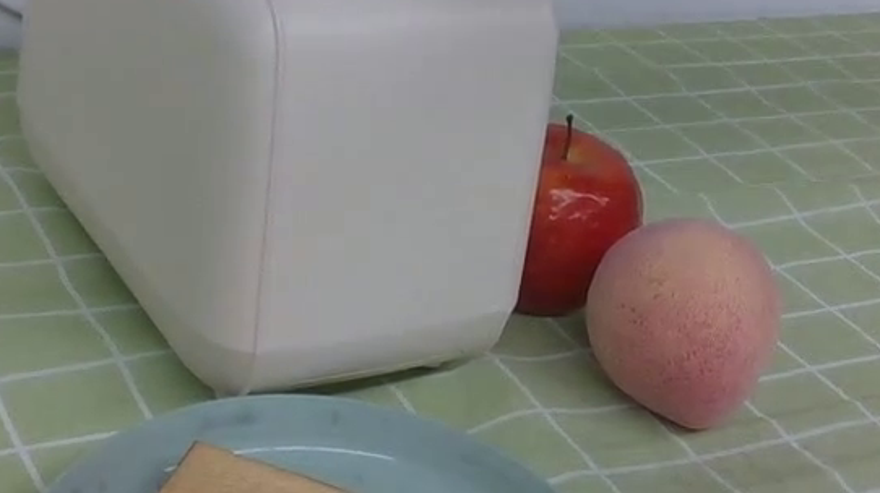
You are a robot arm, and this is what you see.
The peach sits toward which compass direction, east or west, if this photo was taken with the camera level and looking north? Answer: east
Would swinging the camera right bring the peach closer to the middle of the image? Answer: yes
